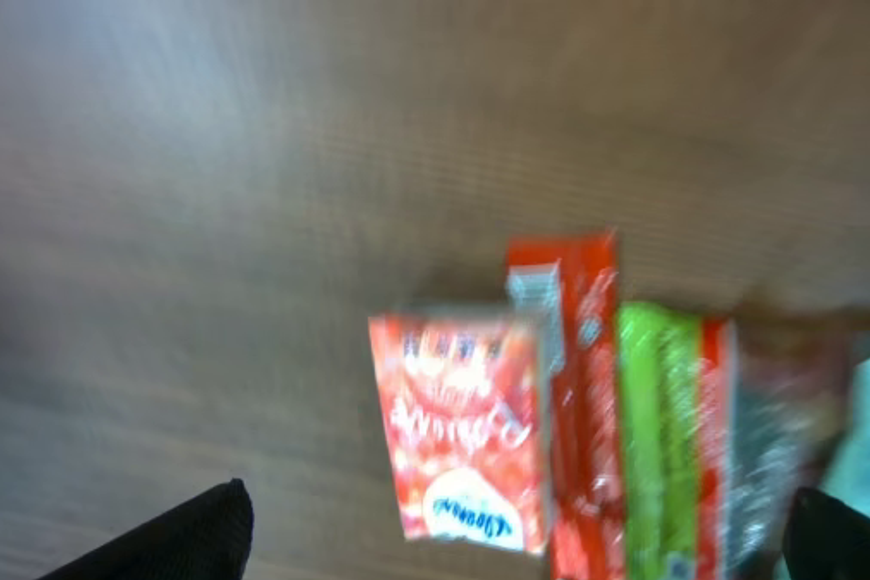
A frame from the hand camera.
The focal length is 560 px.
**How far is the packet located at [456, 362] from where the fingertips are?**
6.8 centimeters

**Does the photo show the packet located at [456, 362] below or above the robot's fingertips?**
above

